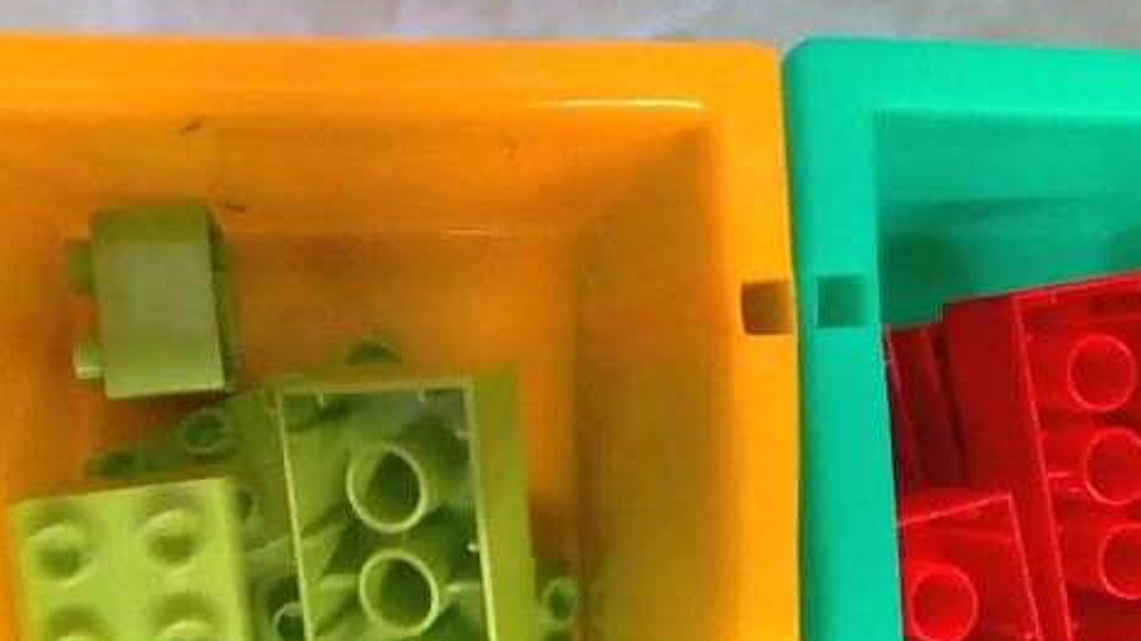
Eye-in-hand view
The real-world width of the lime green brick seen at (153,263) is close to 0.021 m.
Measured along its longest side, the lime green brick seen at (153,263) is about 0.031 m.
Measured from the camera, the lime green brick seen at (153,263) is 0.158 m away.
